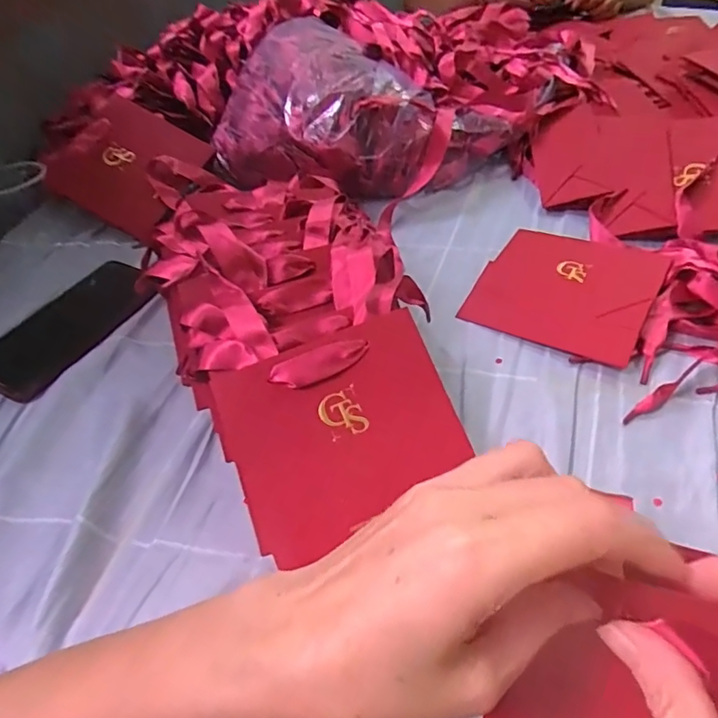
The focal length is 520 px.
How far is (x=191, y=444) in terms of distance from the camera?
1.244ft

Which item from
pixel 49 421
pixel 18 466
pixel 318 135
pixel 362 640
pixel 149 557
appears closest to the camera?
pixel 362 640

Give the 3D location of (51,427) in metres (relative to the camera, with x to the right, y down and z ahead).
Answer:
(-0.237, 0.053, 0.398)

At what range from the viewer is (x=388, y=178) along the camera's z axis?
1.858 ft

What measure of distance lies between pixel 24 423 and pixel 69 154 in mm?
328

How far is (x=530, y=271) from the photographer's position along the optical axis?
0.466 metres

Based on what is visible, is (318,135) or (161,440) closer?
(161,440)

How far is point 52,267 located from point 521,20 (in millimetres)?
687

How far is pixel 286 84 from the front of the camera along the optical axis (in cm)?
57.0

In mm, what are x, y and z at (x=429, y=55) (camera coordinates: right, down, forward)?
(86, -369, 627)

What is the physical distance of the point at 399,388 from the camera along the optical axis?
338mm

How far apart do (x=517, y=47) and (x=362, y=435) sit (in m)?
0.595

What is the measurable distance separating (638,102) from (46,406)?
27.95 inches

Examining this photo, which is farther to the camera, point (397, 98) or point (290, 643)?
point (397, 98)

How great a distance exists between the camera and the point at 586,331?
42.1cm

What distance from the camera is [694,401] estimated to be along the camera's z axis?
37.4 cm

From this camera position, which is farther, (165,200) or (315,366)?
(165,200)

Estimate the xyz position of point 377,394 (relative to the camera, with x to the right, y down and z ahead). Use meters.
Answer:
(0.012, 0.023, 0.336)

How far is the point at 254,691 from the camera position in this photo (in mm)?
160

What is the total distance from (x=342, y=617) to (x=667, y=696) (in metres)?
0.100

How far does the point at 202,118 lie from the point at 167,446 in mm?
459

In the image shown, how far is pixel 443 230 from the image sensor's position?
0.535m

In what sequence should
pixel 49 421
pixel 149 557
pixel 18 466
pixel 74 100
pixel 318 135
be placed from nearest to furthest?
pixel 149 557
pixel 18 466
pixel 49 421
pixel 318 135
pixel 74 100
